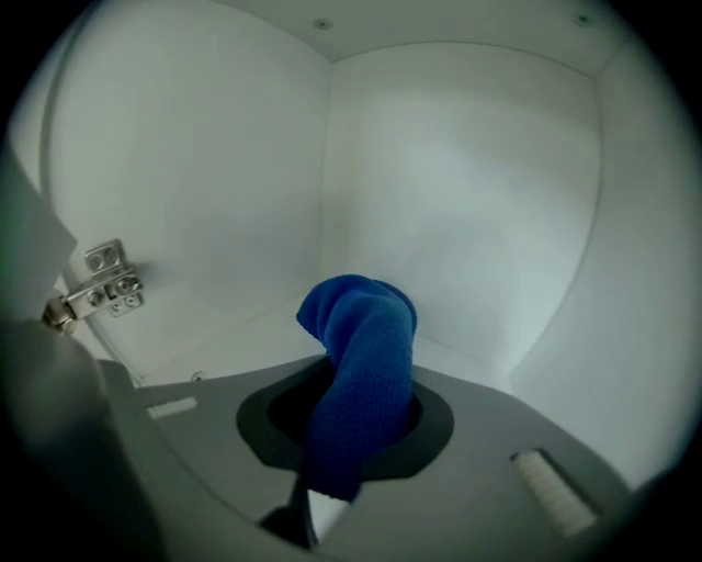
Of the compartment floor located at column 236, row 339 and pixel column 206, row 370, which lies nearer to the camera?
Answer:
Pixel column 206, row 370.
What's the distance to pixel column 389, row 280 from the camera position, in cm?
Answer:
17.7 centimeters.
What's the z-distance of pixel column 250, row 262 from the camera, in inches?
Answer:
5.8 inches.
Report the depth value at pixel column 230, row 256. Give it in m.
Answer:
0.128 meters.
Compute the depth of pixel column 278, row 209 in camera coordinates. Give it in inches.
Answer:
6.1 inches.
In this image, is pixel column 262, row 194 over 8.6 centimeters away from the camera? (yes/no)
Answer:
Yes.
